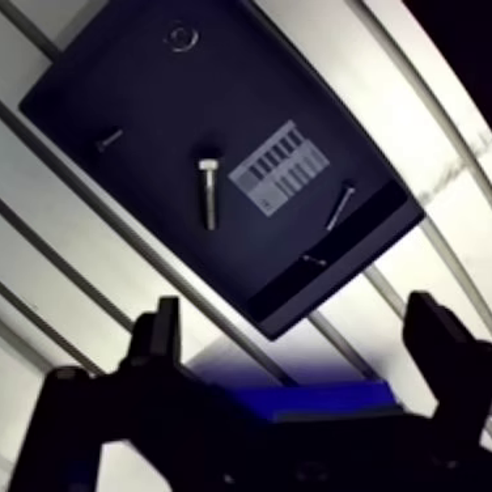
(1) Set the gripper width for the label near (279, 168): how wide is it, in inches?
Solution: roughly 2.0 inches
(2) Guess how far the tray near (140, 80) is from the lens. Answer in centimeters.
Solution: roughly 27.3 centimeters
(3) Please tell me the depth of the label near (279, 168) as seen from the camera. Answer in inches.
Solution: roughly 11.5 inches
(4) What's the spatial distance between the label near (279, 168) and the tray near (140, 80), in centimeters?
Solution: roughly 9.6 centimeters
